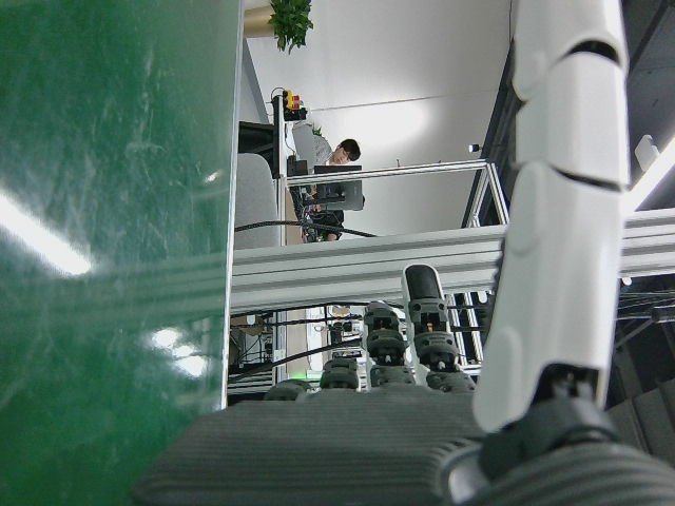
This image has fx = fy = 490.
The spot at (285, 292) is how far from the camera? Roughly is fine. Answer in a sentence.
The range from the camera to the spot at (285, 292) is 50 centimeters.
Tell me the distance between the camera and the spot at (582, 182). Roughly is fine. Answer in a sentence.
From the viewpoint of this photo, the spot at (582, 182) is 6 centimeters away.
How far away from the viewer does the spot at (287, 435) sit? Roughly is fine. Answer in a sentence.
Along the camera's viewing axis, the spot at (287, 435) is 9 centimeters out.
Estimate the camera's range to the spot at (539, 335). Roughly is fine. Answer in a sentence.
The camera is separated from the spot at (539, 335) by 6 centimeters.
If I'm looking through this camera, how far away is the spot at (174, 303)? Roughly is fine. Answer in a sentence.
The distance from the camera to the spot at (174, 303) is 24 centimeters.
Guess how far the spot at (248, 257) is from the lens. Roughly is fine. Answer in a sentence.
The photo places the spot at (248, 257) at a depth of 52 centimeters.
